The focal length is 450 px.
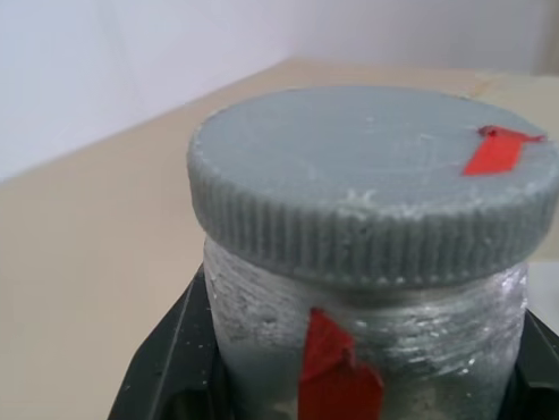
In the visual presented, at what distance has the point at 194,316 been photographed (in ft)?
0.23

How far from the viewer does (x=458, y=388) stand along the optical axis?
0.183 feet

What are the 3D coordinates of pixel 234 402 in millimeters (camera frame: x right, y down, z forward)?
(-7, 29, 65)

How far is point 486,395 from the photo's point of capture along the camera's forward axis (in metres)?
0.06

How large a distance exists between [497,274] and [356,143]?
0.96 inches

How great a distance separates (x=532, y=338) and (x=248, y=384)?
42 mm

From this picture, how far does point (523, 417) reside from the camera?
0.193ft

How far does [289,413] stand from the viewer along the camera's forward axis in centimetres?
5.9

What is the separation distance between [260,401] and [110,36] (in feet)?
2.04

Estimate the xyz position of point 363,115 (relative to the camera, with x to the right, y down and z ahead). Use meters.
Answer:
(0.012, -0.014, 0.067)

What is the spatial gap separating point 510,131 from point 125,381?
6.3cm

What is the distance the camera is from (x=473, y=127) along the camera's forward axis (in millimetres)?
63

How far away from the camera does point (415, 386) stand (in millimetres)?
55

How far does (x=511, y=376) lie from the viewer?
0.198 feet

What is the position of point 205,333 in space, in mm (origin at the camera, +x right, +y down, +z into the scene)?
(-11, 18, 66)

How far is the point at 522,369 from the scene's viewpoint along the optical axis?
2.33 inches

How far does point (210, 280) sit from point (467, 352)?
1.39 inches
